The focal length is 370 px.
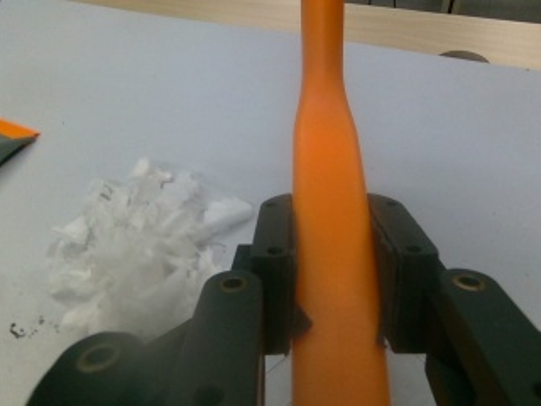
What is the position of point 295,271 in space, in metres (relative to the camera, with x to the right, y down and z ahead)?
(0.006, 0.015, 0.082)

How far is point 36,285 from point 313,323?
0.207 m

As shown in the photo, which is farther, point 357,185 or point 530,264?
point 530,264

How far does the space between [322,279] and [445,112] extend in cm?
21.7

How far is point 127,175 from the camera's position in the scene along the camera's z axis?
0.870 feet

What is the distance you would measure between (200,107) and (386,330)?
0.837ft

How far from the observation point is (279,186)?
0.238 metres

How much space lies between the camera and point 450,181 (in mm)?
219

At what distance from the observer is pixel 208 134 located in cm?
27.8

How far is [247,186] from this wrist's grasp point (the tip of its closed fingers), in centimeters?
13.6

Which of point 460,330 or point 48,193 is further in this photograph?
point 48,193

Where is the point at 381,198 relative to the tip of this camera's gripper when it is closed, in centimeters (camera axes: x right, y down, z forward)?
(1.8, -0.8, 0.0)

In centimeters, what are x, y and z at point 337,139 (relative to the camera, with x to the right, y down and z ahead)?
(2.1, -2.0, 11.6)

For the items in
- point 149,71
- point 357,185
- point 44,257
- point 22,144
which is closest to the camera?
point 357,185

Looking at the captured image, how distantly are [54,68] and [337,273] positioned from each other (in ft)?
1.274

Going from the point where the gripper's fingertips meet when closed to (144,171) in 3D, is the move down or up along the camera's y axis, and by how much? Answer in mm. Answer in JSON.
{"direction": "up", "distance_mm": 27}

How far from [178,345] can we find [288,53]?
11.93 inches

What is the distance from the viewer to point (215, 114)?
291 millimetres

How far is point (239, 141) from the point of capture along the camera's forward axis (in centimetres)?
26.9

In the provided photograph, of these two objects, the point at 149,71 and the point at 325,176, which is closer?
the point at 325,176

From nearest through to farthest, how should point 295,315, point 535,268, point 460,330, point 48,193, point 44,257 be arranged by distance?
point 460,330 < point 295,315 < point 535,268 < point 44,257 < point 48,193

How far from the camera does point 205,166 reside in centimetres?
25.9

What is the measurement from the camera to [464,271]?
0.231ft

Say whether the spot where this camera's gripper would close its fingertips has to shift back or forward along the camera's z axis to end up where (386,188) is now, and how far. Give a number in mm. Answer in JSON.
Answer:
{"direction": "forward", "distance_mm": 113}

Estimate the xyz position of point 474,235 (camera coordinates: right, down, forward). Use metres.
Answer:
(0.113, 0.018, 0.196)

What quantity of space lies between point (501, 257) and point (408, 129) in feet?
0.347

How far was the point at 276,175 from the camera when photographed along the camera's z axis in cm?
24.5
